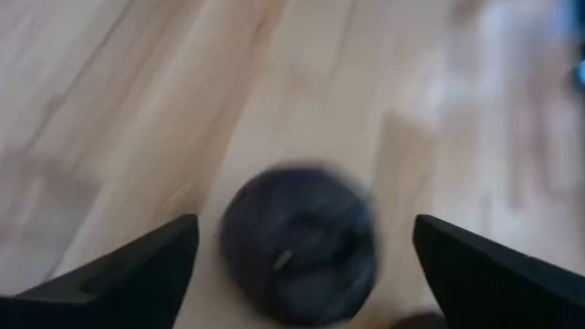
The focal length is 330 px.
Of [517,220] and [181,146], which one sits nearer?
[181,146]

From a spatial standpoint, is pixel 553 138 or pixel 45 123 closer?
pixel 45 123

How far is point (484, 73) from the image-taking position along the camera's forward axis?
0.945 feet

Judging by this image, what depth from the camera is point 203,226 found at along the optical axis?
0.492 ft

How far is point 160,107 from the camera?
16.0 centimetres

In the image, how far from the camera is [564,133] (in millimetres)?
310

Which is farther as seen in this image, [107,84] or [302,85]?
[302,85]

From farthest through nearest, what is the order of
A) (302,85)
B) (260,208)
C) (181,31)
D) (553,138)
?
(553,138) > (302,85) > (181,31) > (260,208)

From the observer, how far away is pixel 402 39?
257mm

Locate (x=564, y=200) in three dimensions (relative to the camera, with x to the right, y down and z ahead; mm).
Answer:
(226, 30, 275)

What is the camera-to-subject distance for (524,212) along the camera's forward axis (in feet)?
0.818

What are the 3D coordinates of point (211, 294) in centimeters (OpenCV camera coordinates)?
(-3.6, 5.7, 14.2)

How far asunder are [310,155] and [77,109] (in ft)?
0.383

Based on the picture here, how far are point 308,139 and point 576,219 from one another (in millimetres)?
248

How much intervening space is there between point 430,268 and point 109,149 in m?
0.137

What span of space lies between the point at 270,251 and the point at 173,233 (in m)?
0.036

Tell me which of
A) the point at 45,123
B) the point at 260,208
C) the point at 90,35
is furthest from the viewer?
the point at 90,35

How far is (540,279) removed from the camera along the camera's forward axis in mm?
65

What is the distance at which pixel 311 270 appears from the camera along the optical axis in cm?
10.9

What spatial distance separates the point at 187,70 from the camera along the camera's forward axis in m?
0.173

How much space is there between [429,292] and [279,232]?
0.125m

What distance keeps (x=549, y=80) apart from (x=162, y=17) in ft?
1.184

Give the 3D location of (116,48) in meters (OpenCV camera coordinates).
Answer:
(-0.088, -0.057, 0.160)
